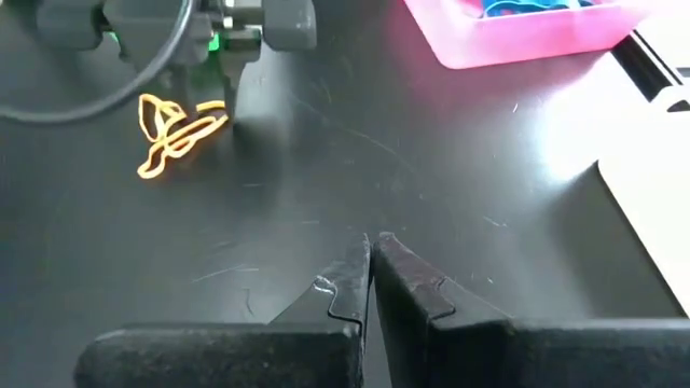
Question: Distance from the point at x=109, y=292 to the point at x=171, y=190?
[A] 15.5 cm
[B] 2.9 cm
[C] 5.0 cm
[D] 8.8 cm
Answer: [D]

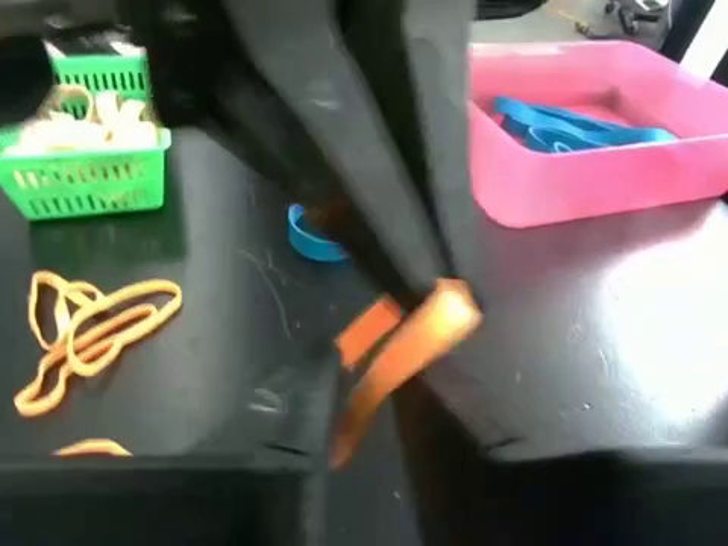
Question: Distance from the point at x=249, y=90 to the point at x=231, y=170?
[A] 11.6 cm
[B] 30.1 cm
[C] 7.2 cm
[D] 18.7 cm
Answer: [B]

